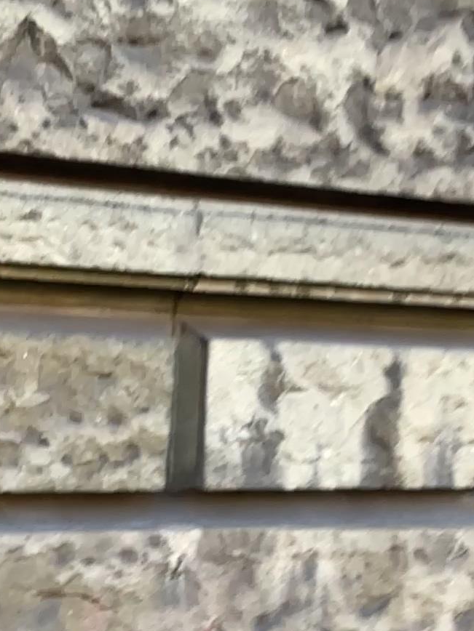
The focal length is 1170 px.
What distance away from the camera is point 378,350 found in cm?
202

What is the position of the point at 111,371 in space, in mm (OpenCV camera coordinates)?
(-196, 88, 1821)

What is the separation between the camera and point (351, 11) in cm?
197

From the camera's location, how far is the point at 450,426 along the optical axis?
2.05m

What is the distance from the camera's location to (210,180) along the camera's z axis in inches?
74.4

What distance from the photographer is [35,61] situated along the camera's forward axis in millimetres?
1779

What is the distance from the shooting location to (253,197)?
1.92 meters

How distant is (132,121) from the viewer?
6.01 feet

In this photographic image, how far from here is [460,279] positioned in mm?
2020

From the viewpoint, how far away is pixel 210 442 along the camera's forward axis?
6.21 ft
